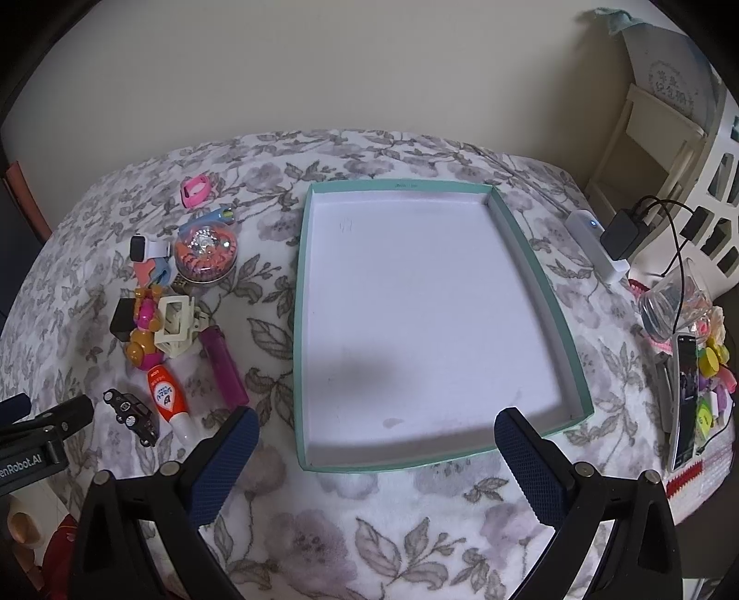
Going by depth from the camera, is the spot at [287, 516] the nearer one relative to the spot at [467, 106]?

yep

How much larger is the depth of the spot at [471, 473] than that of the spot at [366, 564]? No need to be exact. Spell it out.

four centimetres

Seen from the camera, which is farther off, the spot at [596, 268] or the spot at [209, 452]?

the spot at [596, 268]

Depth estimate for the spot at [596, 363], please. No need to be exact. Spell it out.

twenty-three centimetres

Quick check: how far is the spot at [596, 268] from the spot at [596, 363]? No need to be exact. Spell it out.

fifteen centimetres

What is the distance between the spot at [209, 452] and the spot at [287, 516], measured point to point? No need to be exact. Spell it out.

fourteen centimetres

Based on this photo, what's the distance between the spot at [471, 473] and the spot at [366, 564]? No need to be exact. Spell it out.

ten centimetres

